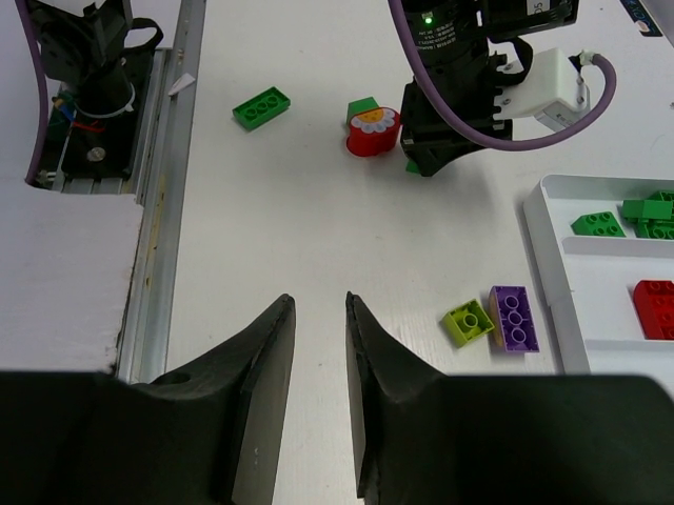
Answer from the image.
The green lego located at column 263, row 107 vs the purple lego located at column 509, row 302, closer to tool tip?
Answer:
purple lego
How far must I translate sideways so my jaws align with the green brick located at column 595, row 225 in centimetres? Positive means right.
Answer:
27.9
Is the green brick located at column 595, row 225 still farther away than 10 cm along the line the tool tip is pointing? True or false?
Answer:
true
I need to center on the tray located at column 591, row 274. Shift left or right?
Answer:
right
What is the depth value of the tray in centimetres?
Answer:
42.4
